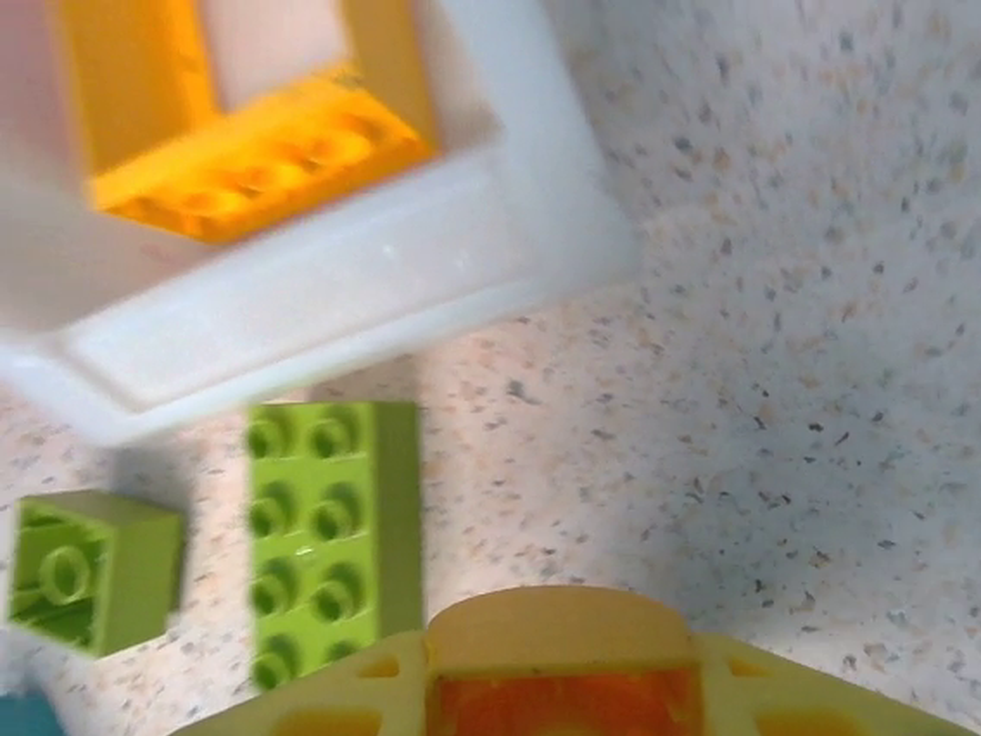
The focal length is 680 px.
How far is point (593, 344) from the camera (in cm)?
13.8
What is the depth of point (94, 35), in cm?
14.7
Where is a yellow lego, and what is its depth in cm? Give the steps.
Pixel: (178, 164)
Edge pixels: (80, 121), (434, 121)
Span in the image = 434 - 80 = 354 px
Real span ≈ 7.4 cm
Distance from the camera = focal length · real span / span in the image = 680 · 7.4 / 354 = 14.2 cm
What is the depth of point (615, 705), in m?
0.076
